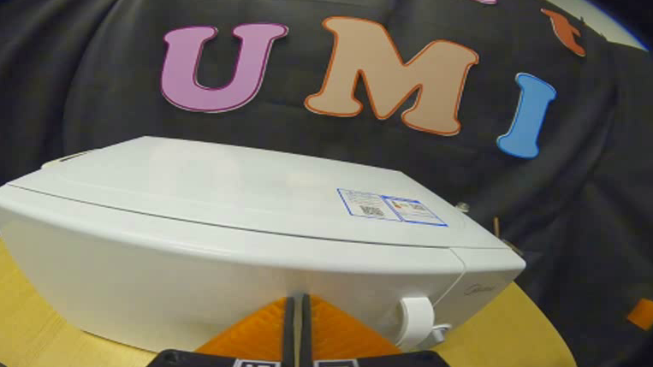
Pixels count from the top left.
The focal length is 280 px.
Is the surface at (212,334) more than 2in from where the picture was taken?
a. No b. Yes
b.

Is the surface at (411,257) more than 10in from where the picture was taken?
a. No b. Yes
a.

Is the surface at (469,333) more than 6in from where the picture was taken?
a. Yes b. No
a.

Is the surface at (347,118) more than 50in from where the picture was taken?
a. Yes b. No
b.

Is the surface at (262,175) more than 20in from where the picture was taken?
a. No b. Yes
a.

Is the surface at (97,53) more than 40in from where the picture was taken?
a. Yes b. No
b.

